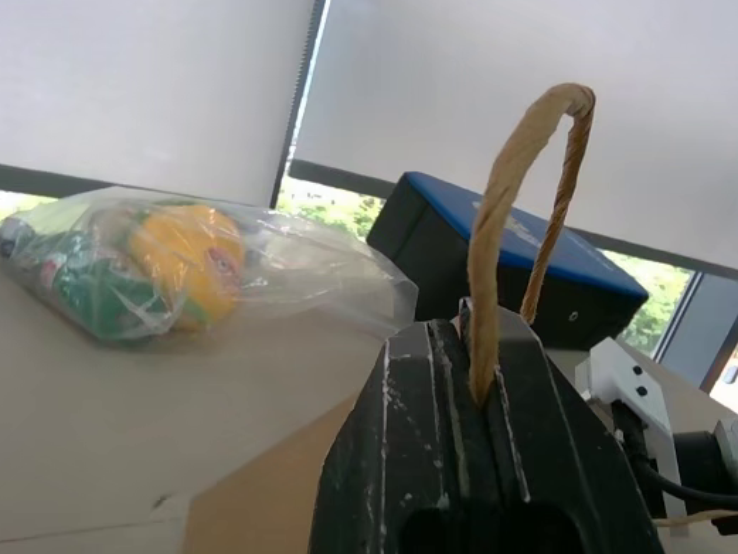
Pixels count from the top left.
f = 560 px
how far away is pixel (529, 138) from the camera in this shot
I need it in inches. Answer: 2.6 in, roughly.
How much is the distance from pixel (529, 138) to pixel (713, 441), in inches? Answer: Around 12.3 in.
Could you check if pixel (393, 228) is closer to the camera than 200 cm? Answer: Yes
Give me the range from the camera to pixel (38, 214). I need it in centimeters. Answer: Close to 48.2 cm.
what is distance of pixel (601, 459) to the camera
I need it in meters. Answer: I'd say 0.058 m.
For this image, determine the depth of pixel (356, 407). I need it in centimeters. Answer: The camera is 7.0 cm from pixel (356, 407).
